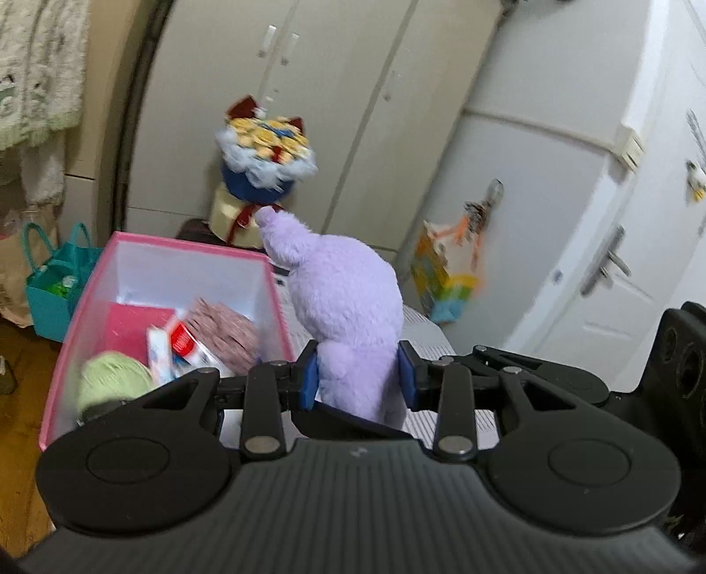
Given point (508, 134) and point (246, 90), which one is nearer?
point (246, 90)

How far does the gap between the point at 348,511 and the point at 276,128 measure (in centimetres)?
82.8

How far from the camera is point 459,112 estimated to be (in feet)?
3.60

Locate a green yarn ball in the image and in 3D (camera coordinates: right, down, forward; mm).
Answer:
(113, 380), at (-198, 88, 203)

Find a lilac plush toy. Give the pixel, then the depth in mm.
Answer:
(349,309), 135 mm

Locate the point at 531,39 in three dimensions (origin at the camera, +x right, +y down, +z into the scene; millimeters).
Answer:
(611, -810, 810)

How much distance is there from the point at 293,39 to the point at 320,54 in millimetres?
96

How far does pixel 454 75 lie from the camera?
39.44 inches

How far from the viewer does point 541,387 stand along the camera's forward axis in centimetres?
8.2

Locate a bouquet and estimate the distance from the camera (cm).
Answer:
(265,155), 70.8 cm

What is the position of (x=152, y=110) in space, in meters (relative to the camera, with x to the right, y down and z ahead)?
(-0.596, -0.472, 0.740)

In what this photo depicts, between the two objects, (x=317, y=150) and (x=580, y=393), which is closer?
(x=580, y=393)

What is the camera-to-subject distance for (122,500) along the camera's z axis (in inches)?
1.40

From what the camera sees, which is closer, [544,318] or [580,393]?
[580,393]

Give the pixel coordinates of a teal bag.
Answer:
(53, 283)

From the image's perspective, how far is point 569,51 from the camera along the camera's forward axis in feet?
2.18

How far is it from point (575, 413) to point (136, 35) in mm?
1294

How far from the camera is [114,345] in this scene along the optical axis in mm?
298

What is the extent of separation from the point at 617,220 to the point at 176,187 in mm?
1294

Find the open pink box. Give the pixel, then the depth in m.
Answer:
(176, 245), 0.356 m

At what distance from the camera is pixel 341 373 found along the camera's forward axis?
129 mm

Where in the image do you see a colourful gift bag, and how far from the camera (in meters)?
(446, 270), 0.875 meters

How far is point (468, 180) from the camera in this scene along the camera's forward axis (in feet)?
3.51
